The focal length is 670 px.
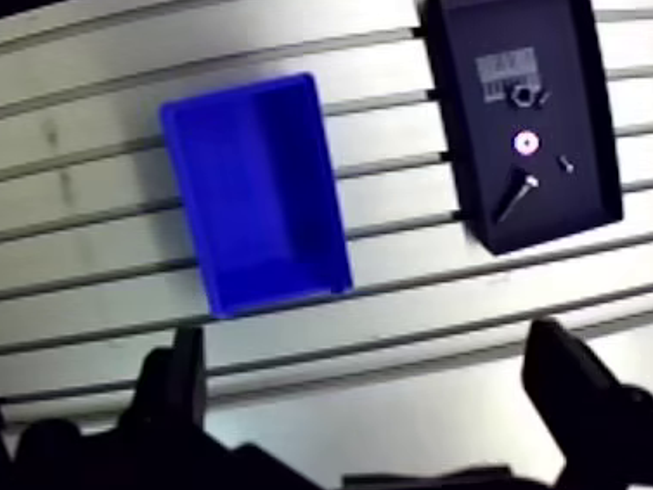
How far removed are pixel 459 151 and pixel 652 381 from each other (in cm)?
31.6

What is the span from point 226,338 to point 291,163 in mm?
156

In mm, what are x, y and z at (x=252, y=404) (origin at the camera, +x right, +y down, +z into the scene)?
(-62, 136, 555)

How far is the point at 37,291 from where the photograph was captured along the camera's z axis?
0.52 meters

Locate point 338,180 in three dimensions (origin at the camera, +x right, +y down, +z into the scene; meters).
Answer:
(0.010, -0.050, 0.519)

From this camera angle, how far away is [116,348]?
1.761 ft

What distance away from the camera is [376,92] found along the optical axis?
19.73 inches

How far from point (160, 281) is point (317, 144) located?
0.18 m

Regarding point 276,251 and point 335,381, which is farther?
point 335,381

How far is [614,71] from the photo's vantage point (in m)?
0.52

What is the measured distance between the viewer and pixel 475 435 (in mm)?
591

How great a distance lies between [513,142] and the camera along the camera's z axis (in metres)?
0.52

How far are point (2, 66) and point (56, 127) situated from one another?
67mm

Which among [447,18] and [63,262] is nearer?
[447,18]

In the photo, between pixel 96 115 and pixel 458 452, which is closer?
pixel 96 115

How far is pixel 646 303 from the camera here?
583mm

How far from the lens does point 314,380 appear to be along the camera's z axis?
566mm
